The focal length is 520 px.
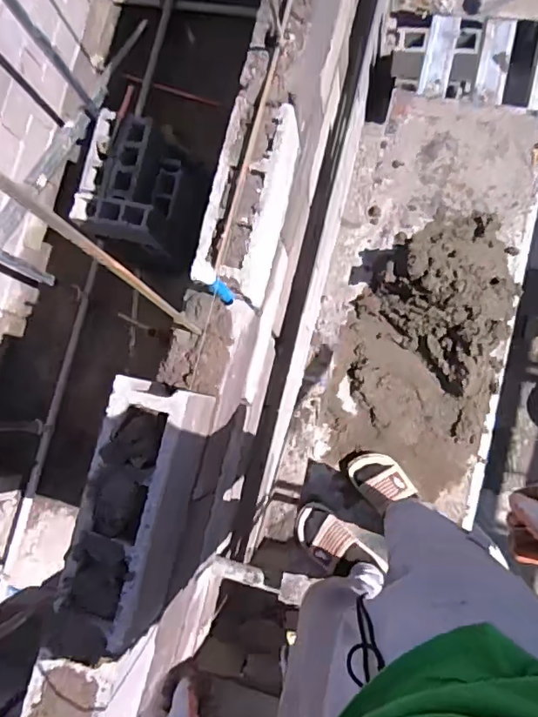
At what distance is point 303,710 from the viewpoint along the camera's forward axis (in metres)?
0.51

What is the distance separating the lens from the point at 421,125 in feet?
4.28

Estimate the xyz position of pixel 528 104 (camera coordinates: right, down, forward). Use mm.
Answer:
(645, -630, 1292)

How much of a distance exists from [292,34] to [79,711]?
4.061 feet

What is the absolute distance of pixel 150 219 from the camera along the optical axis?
2.24 m

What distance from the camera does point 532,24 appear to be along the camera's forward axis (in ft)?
4.27

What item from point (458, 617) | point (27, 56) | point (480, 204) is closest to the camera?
point (458, 617)

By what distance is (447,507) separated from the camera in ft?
4.05

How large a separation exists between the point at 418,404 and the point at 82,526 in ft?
2.66

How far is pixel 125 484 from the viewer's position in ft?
2.67

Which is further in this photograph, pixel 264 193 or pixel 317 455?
pixel 317 455

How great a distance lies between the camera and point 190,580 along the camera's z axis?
1.10 m

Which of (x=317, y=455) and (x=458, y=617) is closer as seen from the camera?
(x=458, y=617)

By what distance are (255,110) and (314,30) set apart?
0.794 feet

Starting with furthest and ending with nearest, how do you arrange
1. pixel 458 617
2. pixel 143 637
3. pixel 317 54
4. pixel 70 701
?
pixel 317 54
pixel 143 637
pixel 70 701
pixel 458 617

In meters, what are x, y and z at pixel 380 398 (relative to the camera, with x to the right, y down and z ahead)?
(0.274, 0.097, 1.276)

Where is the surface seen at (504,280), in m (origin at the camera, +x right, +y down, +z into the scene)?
(0.567, -0.188, 1.253)

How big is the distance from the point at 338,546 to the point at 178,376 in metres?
0.58

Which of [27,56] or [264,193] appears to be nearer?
[264,193]

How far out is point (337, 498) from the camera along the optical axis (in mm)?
1291

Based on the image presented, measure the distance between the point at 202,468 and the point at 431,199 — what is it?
2.848 ft

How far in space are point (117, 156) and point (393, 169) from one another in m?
1.35

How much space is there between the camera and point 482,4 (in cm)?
128.8
